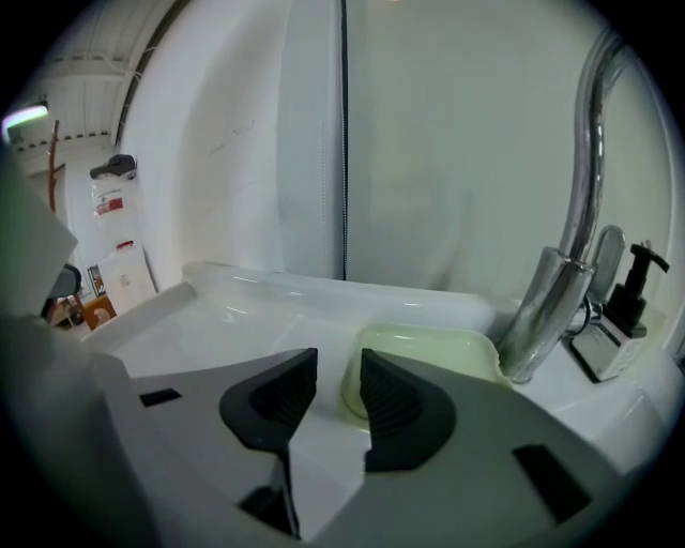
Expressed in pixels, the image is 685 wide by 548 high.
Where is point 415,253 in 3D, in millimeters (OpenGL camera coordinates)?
(136, 34, -285)

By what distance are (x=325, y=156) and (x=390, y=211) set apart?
14.4cm

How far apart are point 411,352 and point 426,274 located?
0.205 meters

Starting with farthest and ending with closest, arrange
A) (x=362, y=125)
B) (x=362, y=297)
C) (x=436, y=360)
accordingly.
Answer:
(x=362, y=125), (x=362, y=297), (x=436, y=360)

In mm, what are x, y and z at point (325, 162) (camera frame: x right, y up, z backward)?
(-27, 175, -229)

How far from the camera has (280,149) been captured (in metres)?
0.154

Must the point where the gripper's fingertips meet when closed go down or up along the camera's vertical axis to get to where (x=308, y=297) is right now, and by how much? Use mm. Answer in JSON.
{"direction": "up", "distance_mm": 22}

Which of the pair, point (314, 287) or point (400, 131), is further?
point (400, 131)

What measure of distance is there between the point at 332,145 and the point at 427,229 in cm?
22.2

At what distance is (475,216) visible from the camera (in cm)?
22.8

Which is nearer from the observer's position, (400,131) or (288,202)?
(288,202)

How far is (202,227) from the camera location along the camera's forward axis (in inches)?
9.69

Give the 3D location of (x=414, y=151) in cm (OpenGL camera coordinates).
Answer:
(12.2, 20.4, -22.5)

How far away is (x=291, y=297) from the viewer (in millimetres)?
195

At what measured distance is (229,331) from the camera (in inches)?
7.07

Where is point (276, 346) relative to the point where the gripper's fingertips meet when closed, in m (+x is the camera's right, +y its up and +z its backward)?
(-0.065, -0.028, -0.051)

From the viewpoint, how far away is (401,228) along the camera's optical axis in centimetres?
27.8

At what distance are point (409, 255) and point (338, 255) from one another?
0.138 m

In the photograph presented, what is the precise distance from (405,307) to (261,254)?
7.75 inches

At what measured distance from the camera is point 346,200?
297 millimetres

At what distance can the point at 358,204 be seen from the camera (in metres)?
0.289

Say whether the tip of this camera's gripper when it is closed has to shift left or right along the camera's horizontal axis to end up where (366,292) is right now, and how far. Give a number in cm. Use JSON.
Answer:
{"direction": "right", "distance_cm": 3.4}

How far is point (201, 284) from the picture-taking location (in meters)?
0.246

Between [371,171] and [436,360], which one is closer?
[436,360]

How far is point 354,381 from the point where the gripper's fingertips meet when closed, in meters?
0.043

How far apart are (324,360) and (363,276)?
21.7 cm

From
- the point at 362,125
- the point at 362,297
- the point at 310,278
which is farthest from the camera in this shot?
the point at 362,125
